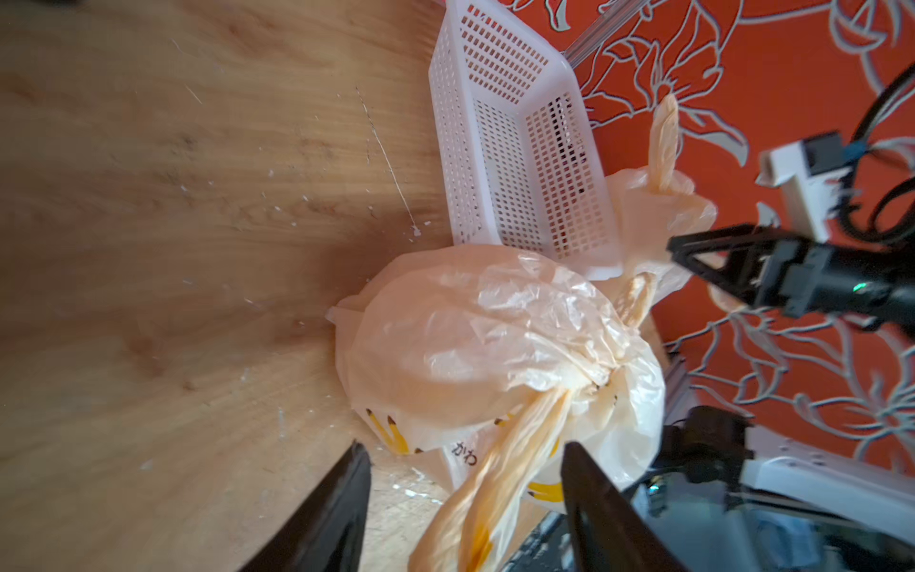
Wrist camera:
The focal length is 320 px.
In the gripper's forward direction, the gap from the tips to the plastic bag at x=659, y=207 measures 36.2 centimetres.
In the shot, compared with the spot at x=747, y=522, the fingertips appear higher.
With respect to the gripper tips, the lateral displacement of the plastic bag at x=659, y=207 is 26.4 centimetres right.
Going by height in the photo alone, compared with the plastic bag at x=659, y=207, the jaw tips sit lower.
